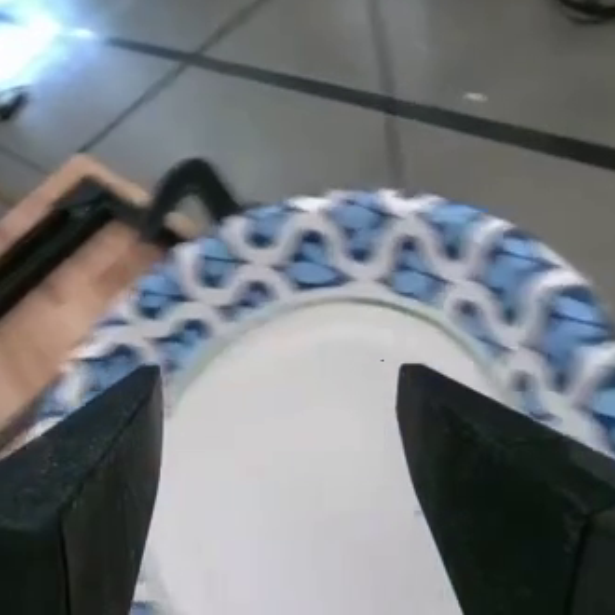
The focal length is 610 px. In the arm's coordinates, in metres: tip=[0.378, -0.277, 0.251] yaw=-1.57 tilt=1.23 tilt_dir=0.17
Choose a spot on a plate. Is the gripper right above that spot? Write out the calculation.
Plate: pixel (384, 343)
Going straight down, the gripper lands at: (419, 584)
Offset right in the image ~ 0.008 m (measured parallel to the ground, though from here the point appears left of the landing spot)
Offset up in the image ~ 0.076 m
Image right, in the arm's axes = (cos(yaw), sin(yaw)) = (cos(-1.57), sin(-1.57)) = (0.001, -1.000)
Image up, in the arm's axes = (-sin(yaw), cos(yaw)) = (1.000, 0.001)
Move = offset right * image right + offset up * image up = 0.008 * (0.001, -1.000) + 0.076 * (1.000, 0.001) = (0.076, -0.008) m
Goal = tip + move = (0.378, -0.277) + (0.076, -0.008) = (0.454, -0.285) m
Distance to move = sqrt(0.076**2 + (-0.008)**2) = 0.076 m
Lined up (within 0.02 m)? 0.076 >= 0.02, so no
